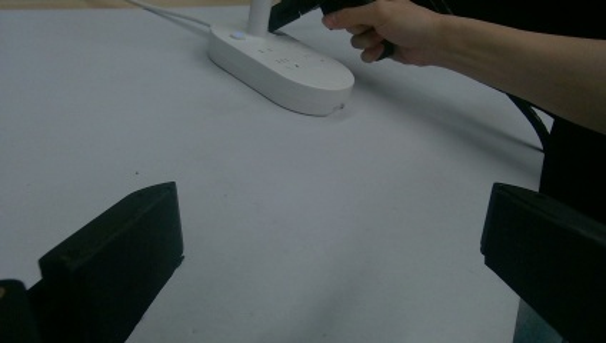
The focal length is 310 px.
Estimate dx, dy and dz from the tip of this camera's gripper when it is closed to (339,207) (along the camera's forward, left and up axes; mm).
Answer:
(106, -16, -18)

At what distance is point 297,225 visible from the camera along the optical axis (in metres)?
0.199

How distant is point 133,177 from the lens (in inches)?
7.58

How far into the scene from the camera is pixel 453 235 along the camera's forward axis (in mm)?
230

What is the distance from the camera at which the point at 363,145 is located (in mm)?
289

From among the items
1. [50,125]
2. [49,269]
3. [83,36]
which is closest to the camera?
[49,269]

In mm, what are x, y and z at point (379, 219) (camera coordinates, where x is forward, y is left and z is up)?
(222, -54, -34)

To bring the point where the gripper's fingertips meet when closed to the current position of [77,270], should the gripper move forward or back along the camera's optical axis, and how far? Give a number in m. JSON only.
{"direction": "back", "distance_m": 0.064}

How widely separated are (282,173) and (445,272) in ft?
0.424

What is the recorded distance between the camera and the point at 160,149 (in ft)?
0.711

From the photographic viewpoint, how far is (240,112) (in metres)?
0.277

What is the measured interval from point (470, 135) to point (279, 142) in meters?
0.243

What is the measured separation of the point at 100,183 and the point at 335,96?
8.05 inches

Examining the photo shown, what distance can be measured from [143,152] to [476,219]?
258 mm

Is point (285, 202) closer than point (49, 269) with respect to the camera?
No

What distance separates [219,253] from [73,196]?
0.088m

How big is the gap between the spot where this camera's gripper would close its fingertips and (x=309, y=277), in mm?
79

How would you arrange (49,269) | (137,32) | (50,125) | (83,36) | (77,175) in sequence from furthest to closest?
(137,32)
(83,36)
(50,125)
(77,175)
(49,269)

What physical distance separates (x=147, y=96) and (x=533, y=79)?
1.205ft

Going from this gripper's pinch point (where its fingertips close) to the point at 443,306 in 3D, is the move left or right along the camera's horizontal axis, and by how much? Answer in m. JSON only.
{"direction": "right", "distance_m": 0.073}

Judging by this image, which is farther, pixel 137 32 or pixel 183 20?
pixel 183 20

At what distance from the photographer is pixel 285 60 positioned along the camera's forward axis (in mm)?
313

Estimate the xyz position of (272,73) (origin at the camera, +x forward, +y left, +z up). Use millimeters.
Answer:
(289, 29, 92)

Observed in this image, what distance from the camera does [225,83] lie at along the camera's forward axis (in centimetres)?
30.7

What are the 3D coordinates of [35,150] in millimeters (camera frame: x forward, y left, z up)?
(188, 164, 13)

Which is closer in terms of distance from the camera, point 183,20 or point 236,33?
point 236,33

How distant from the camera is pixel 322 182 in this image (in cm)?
23.5
